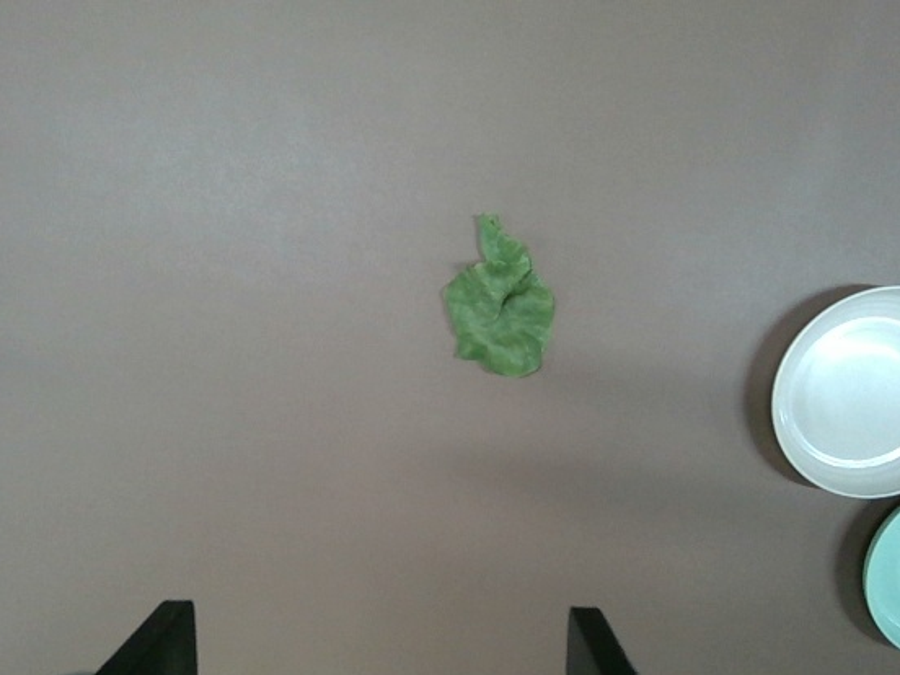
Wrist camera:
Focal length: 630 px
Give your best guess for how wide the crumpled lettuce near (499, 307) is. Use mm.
I'd say 97 millimeters.
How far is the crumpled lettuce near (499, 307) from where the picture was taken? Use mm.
About 574 millimeters.
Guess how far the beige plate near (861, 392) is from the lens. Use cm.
It's 58.6 centimeters away.
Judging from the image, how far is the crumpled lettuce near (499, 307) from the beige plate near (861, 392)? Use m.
Looks like 0.349 meters.
